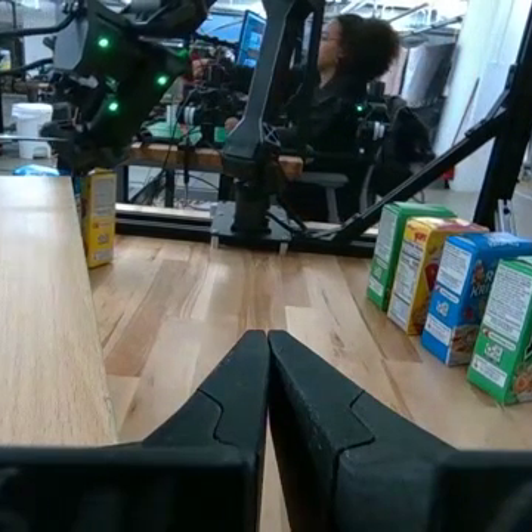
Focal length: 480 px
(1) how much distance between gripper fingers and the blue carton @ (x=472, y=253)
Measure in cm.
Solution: 38.6
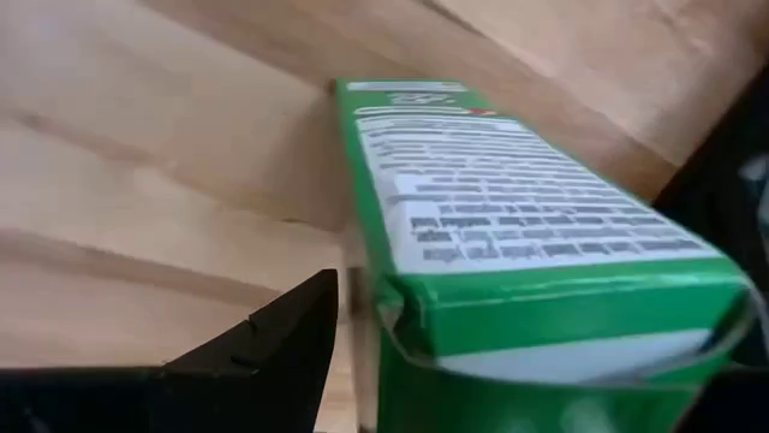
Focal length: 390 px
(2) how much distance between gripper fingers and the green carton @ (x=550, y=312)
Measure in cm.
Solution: 6.5
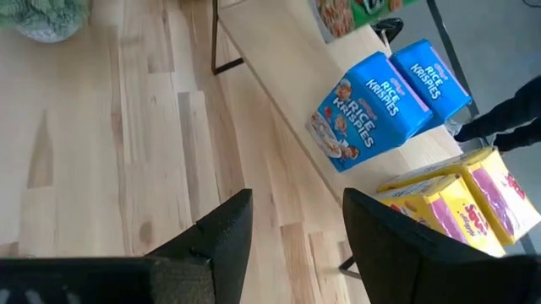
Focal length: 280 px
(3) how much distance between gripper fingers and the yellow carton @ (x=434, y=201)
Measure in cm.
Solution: 14.8
